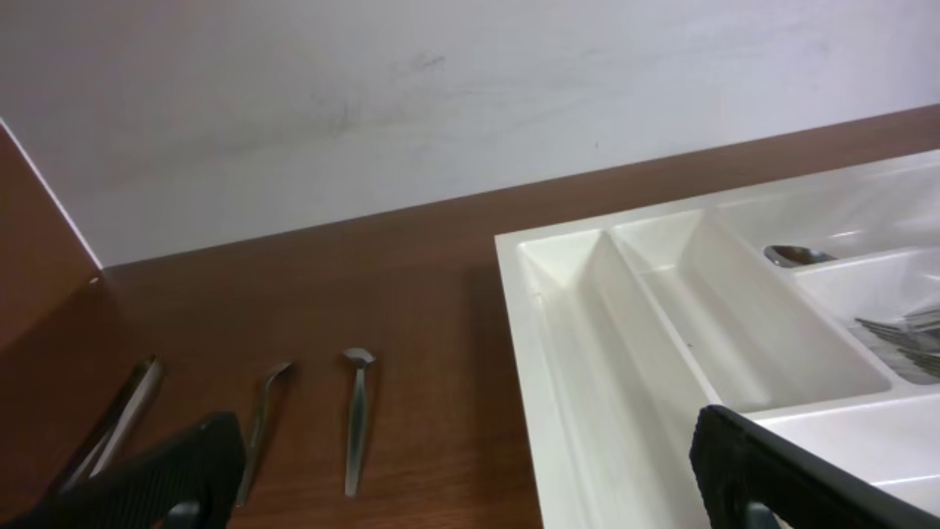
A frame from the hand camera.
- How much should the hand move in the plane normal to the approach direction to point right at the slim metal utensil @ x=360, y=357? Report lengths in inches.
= left 3.6 / down 6.5
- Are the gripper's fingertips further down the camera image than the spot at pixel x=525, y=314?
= yes
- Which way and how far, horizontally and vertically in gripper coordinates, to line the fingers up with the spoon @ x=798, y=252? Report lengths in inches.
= right 10.5 / down 3.4
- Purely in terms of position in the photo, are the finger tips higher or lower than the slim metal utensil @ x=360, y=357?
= lower
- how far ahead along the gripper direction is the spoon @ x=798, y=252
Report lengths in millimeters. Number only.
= 281
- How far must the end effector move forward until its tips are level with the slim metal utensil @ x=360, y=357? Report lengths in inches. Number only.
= 9.7
